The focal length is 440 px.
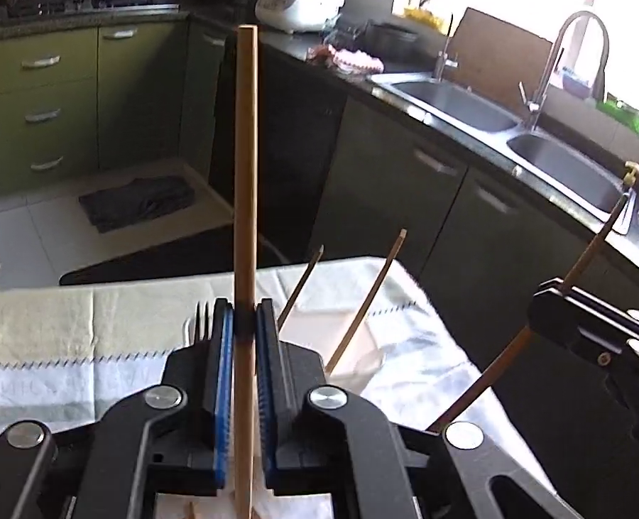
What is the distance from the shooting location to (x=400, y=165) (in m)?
1.08

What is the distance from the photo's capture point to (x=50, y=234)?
144.7 cm

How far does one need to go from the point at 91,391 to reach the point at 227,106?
1330 mm

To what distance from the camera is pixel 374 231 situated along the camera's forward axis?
4.031 ft

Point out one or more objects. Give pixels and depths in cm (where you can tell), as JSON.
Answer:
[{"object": "table", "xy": [32, 352], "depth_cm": 39.0}, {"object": "fork", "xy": [201, 312]}, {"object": "sink", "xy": [494, 116], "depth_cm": 119.6}, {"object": "white utensil holder", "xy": [364, 354], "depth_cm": 32.3}, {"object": "pale wooden chopstick", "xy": [246, 202], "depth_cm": 12.1}]

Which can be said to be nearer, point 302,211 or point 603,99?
point 603,99

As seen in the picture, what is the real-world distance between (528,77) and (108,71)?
150.6 cm

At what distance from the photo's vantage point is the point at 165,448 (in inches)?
2.81

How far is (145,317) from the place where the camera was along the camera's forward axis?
476 millimetres

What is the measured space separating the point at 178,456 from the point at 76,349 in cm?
42.1

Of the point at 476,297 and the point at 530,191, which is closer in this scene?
the point at 530,191

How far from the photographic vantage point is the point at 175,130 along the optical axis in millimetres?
1825

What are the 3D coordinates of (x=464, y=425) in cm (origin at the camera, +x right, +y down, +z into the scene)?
(2.9, 3.2, 7.7)

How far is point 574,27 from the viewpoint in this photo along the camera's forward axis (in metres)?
1.14

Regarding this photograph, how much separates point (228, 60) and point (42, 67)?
0.69m

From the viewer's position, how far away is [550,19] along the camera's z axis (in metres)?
1.19

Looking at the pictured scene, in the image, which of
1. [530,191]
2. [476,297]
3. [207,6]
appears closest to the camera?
[530,191]

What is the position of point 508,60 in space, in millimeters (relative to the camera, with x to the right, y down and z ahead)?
(646, -615, 1230)
